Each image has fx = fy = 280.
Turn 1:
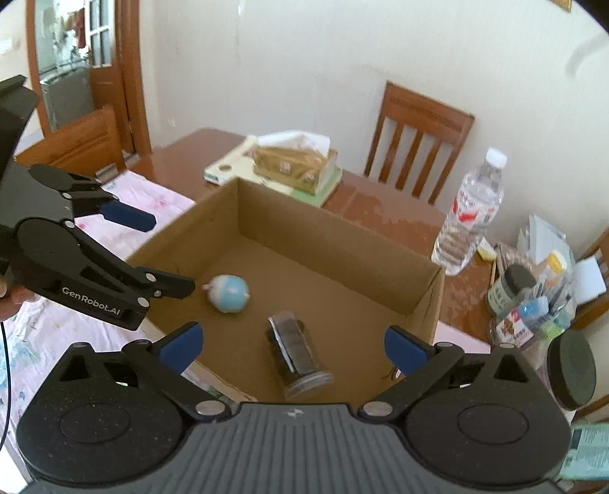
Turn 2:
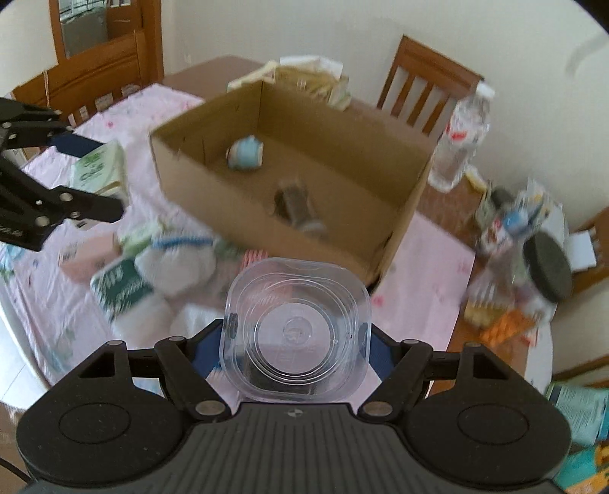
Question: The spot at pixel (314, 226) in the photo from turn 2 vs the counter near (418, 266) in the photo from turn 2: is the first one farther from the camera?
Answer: no

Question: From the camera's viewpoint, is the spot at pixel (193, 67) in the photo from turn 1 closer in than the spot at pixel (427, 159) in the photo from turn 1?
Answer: no

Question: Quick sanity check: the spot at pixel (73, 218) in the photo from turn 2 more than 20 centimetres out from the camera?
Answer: no

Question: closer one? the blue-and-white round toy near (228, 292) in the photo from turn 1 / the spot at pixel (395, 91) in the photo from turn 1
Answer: That would be the blue-and-white round toy near (228, 292) in the photo from turn 1.

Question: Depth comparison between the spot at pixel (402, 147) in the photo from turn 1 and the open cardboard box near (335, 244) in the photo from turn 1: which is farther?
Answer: The spot at pixel (402, 147) in the photo from turn 1.

